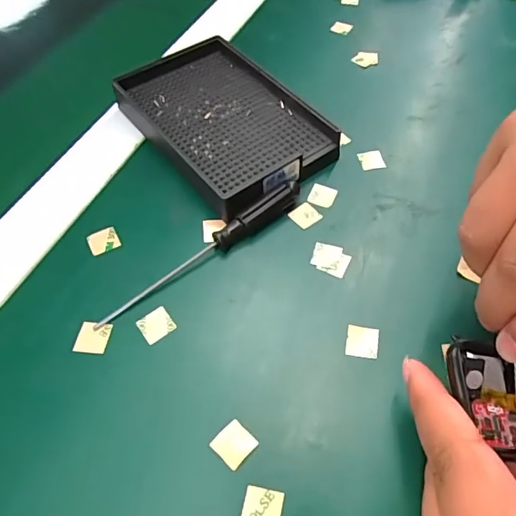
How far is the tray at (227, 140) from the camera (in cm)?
30.6
